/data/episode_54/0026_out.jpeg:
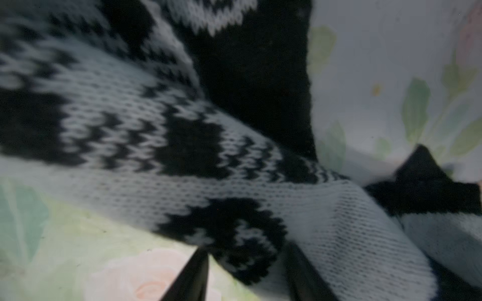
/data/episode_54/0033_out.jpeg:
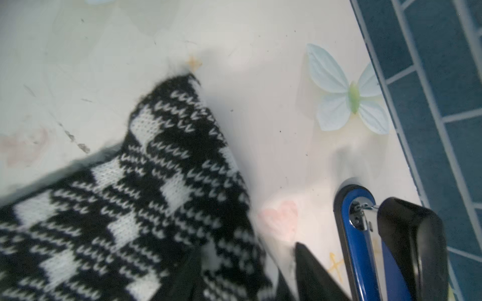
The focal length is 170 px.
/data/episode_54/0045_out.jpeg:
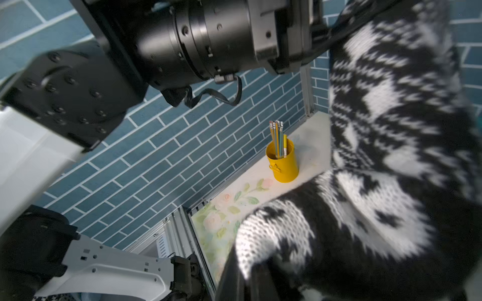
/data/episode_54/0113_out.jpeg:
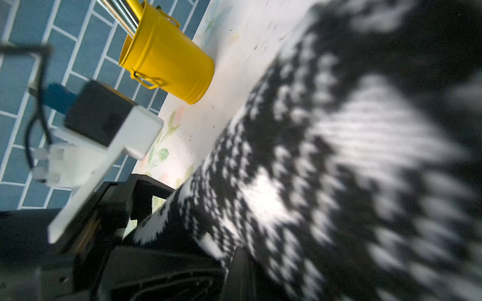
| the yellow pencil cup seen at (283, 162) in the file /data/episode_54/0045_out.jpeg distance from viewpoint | 543 millimetres |
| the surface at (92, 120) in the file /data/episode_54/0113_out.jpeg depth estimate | 102 millimetres |
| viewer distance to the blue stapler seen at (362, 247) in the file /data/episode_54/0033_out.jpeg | 155 millimetres |
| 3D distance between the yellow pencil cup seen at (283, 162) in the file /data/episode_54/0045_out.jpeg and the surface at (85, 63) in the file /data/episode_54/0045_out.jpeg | 502 millimetres |
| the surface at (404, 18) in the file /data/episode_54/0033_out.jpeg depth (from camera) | 192 millimetres |
